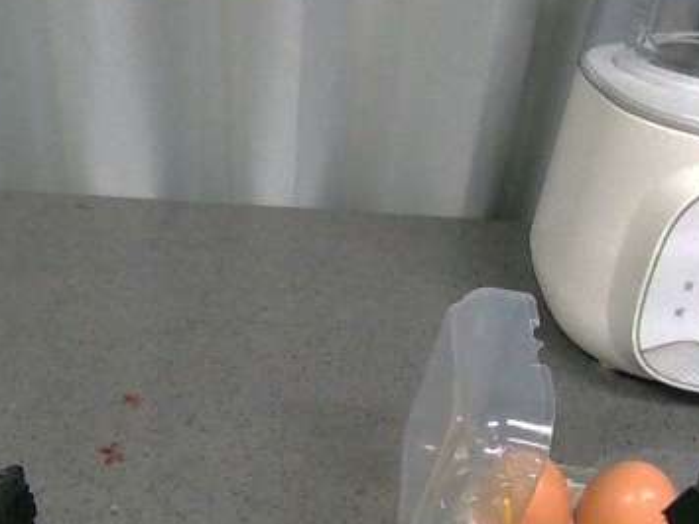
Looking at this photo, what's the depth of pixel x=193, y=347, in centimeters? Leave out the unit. 49.1
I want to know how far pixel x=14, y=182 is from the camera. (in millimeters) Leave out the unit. 696
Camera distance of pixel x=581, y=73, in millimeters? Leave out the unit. 506
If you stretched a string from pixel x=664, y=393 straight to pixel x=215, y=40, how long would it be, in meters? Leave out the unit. 0.426
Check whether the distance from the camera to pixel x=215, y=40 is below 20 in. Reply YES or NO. NO.
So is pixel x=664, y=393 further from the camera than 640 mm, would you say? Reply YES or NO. NO.
